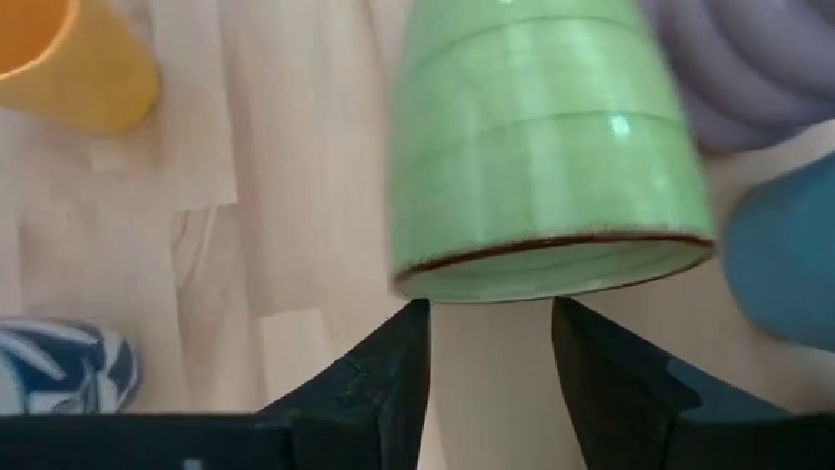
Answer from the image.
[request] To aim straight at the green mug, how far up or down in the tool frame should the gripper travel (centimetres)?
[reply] up 2.7 cm
